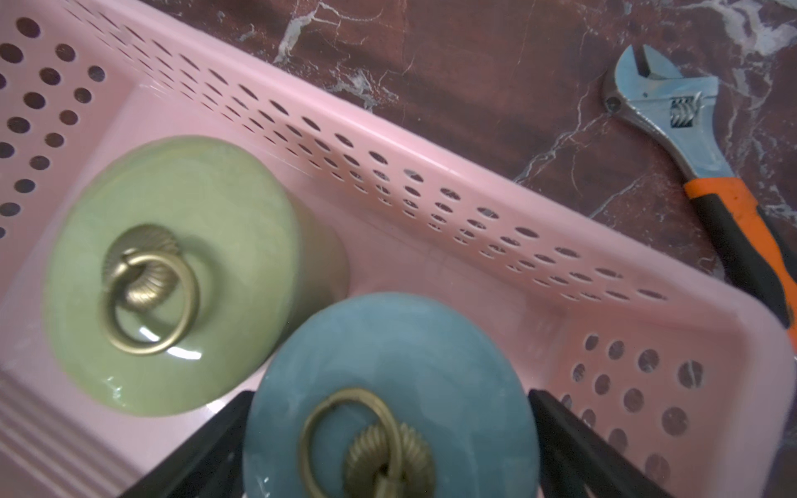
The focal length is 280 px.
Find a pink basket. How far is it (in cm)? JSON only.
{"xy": [662, 353], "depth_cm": 10.0}
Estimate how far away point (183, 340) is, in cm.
7.3
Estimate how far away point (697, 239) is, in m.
0.160
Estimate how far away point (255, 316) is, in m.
0.078
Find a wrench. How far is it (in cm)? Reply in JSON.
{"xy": [665, 102], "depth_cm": 16.0}
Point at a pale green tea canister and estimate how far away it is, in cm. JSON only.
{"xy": [195, 262], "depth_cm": 7.4}
